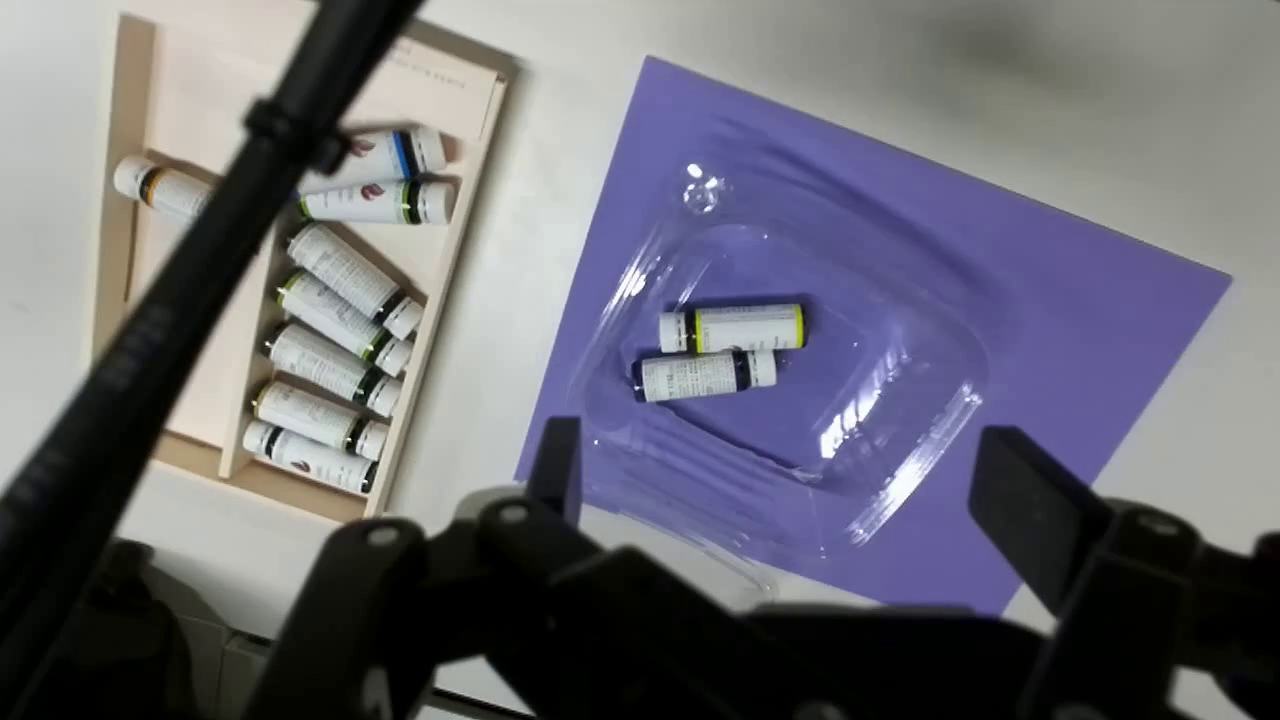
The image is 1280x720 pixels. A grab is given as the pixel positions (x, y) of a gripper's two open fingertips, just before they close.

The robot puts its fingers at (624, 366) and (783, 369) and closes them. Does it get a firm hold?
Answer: Yes

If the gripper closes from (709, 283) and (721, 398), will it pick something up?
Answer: Yes

